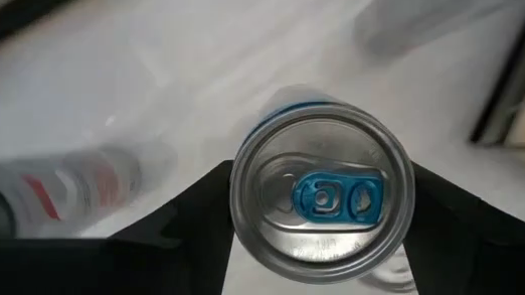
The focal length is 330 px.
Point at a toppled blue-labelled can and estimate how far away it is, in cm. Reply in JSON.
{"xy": [322, 185], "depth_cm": 8.4}
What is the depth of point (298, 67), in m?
0.307
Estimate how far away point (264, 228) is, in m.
0.085
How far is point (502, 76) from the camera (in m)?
0.322
